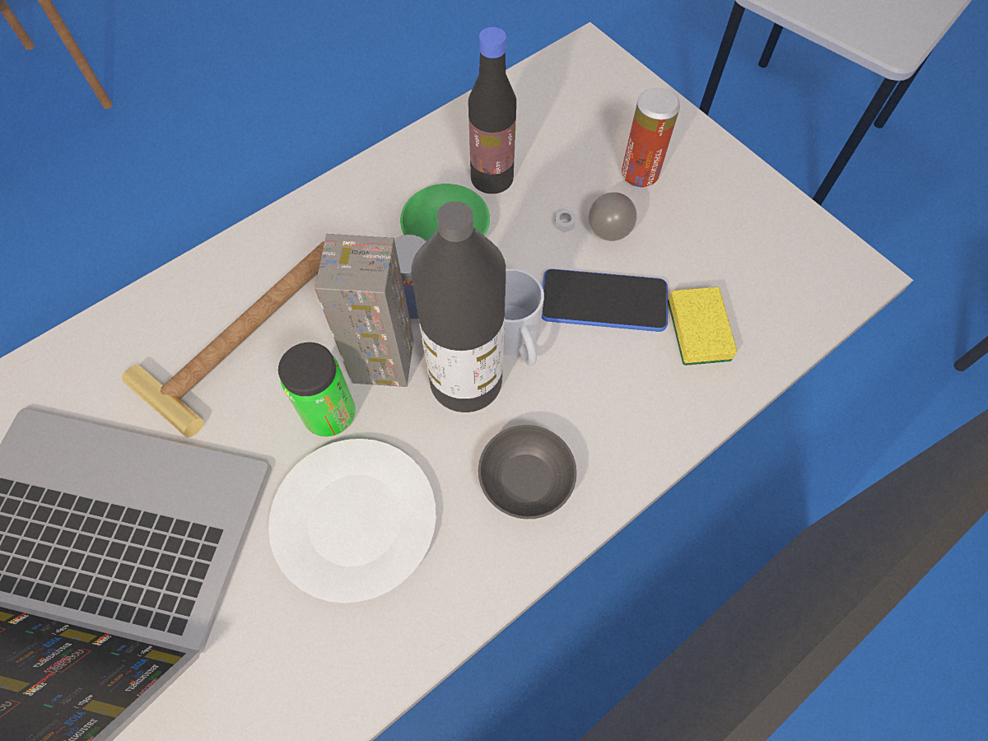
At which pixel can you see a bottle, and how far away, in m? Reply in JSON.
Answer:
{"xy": [461, 310], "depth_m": 0.659}

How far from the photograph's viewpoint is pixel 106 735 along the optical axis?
1.949 ft

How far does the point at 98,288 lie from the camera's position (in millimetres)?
1843

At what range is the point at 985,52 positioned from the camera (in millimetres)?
2239

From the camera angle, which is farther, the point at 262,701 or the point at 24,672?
the point at 262,701

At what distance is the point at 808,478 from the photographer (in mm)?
1630

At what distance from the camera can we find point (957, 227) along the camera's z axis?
76.44 inches

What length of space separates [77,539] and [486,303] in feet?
1.69

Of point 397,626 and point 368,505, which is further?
point 368,505

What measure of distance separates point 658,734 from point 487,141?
2.352 ft

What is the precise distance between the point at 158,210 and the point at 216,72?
522 mm

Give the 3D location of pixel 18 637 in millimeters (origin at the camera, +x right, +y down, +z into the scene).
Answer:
(-454, 255, 700)

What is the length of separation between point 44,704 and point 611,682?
107.8 cm

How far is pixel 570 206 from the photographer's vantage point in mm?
1004

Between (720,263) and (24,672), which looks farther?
(720,263)

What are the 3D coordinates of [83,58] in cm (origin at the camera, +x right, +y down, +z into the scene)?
(-110.4, -83.8, 197.2)

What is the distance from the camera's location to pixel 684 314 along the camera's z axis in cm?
89.8

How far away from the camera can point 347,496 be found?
0.81m
